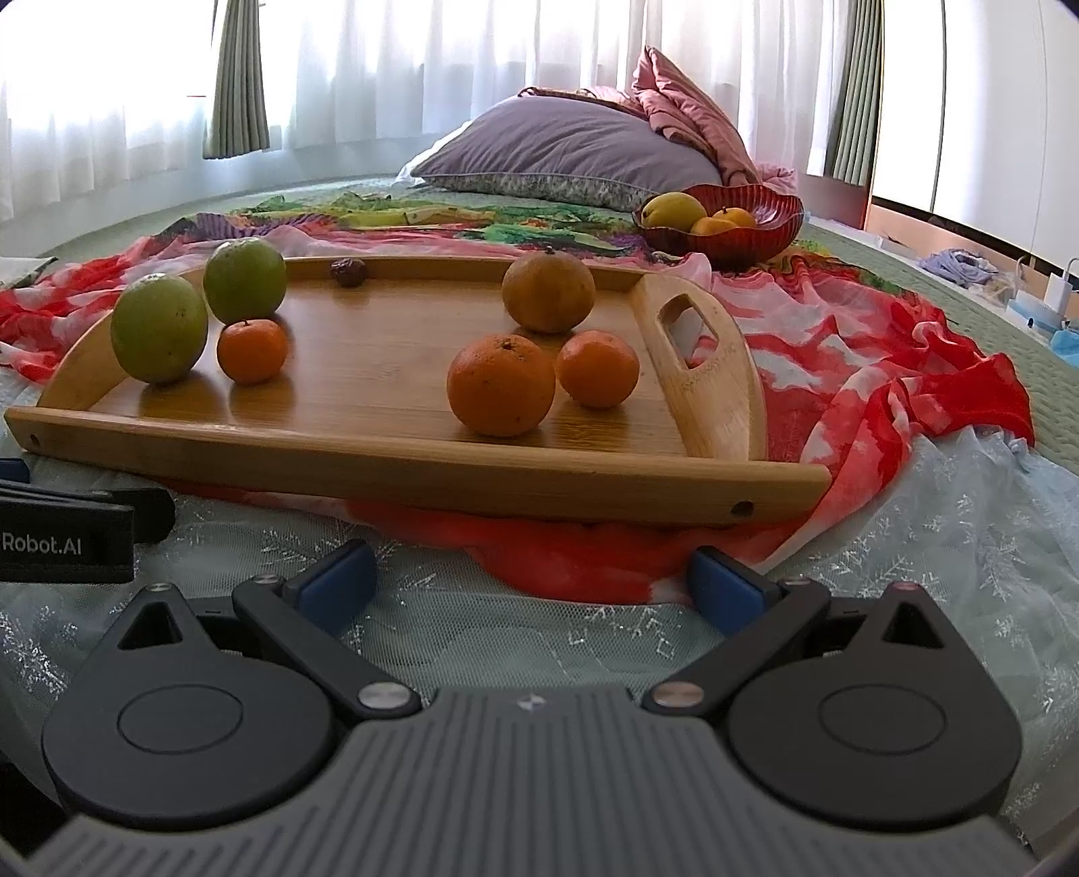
Q: For a robot that picked up the bigger orange at pixel <500, 382>, which way would it carry it to reach the red bowl at pixel <740, 247>, left or right in the frame? Format: JSON
A: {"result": "right"}
Q: To get to the red bowl at pixel <740, 247>, which way along the depth axis does the small orange at pixel <597, 366> move, closer to the camera or farther from it? Format: JSON
A: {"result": "farther"}
Q: Against the red bowl at pixel <740, 247> as a reference, what is the depth of the purple pillow at pixel <567, 150> relative to the camera? Answer farther or closer. Format: JSON
A: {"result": "farther"}
Q: Left or right: which way does the red bowl at pixel <740, 247> travel to reach the purple pillow at pixel <567, 150> in this shot? Format: JSON
A: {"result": "left"}
Q: is the small orange at pixel <597, 366> down or up from the purple pillow at pixel <567, 150> in the frame
Format: JSON
A: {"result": "down"}
